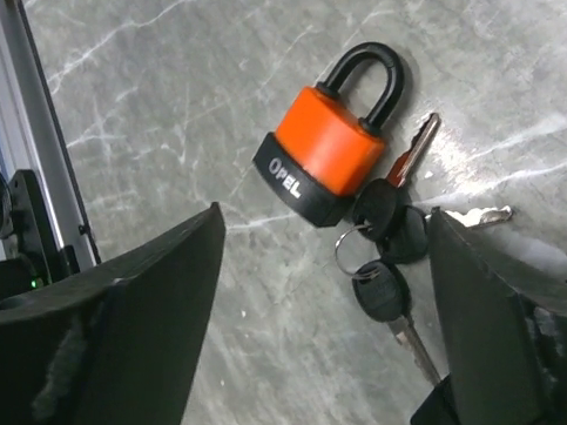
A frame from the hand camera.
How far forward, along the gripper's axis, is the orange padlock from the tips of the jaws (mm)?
Along the gripper's pointing direction, the orange padlock lies ahead of the fingertips by 37 millimeters.

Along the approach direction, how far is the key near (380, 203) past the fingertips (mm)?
Along where the gripper points, the separation between its tips and the key near (380, 203) is 21 millimeters.

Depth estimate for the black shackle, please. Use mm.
Relative to the camera, the black shackle sits at a depth of 178 millimeters.

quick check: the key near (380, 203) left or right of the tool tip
The key near (380, 203) lies to the gripper's right.

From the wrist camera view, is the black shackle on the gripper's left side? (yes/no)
no

